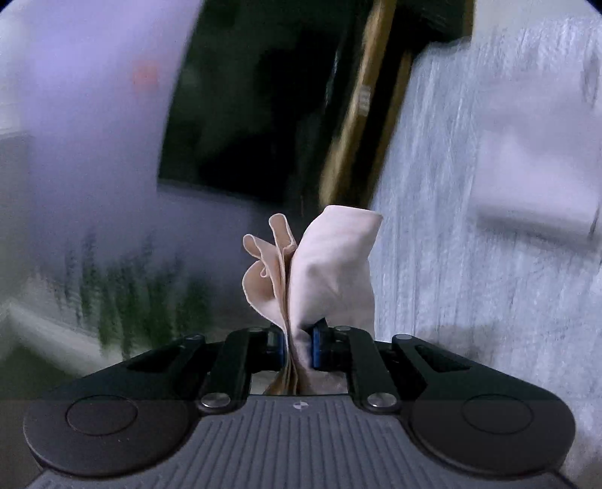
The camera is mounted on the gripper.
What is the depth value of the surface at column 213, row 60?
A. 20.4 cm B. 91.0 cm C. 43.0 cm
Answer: B
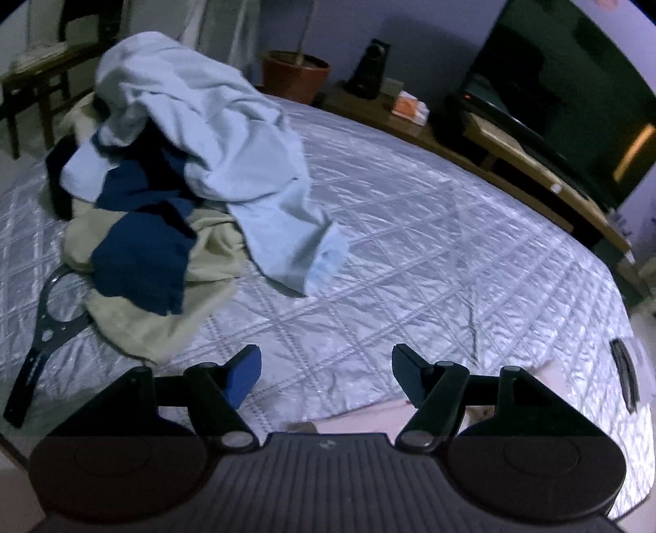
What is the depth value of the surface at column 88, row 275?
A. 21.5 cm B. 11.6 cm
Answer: A
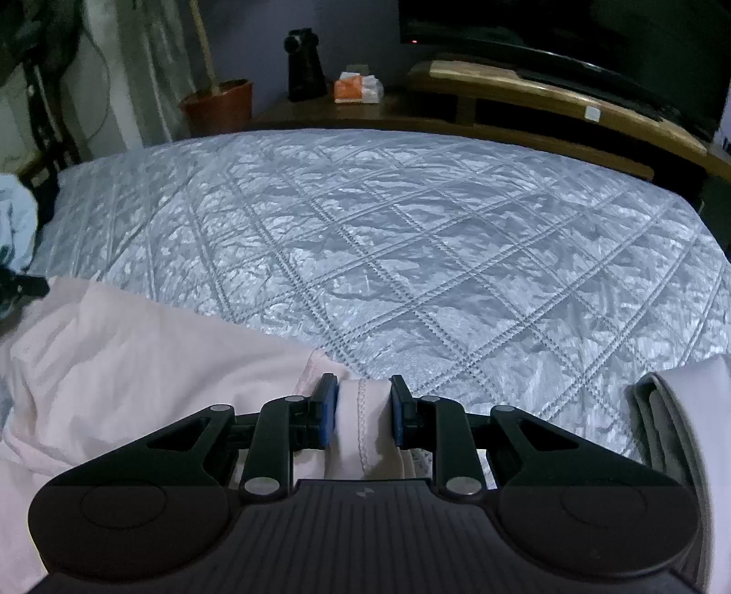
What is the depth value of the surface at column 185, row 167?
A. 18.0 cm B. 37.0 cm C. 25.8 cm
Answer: B
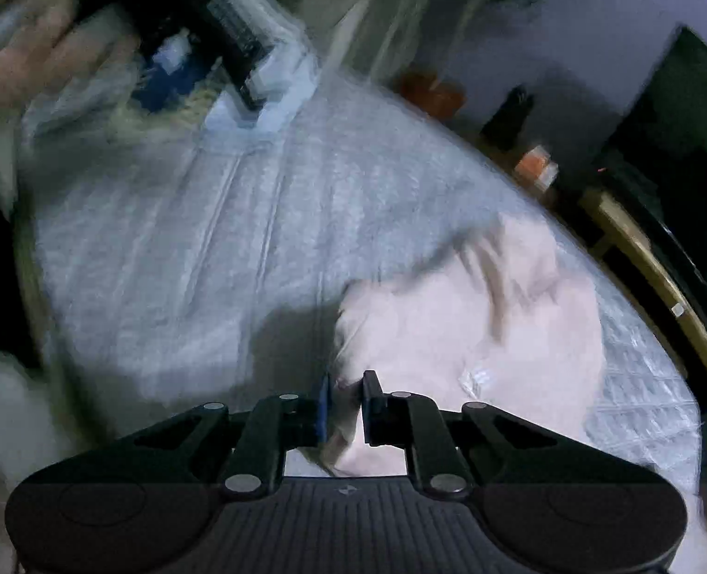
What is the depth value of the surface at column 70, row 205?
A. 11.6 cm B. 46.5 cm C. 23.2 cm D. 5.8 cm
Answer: C
